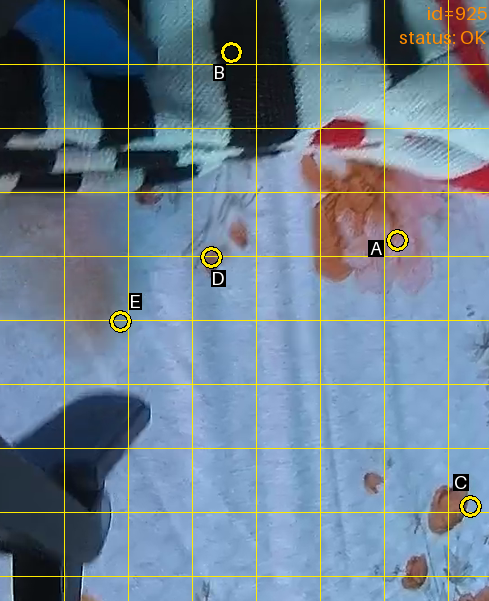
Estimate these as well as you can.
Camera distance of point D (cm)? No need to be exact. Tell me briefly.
Close to 18 cm.

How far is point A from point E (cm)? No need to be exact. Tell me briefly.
Best guess: 11 cm.

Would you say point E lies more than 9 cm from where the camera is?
yes

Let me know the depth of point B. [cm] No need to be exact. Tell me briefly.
Roughly 14 cm.

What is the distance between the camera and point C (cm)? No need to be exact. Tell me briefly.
26 cm from the camera.

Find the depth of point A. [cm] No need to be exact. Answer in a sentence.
It's about 23 cm away.

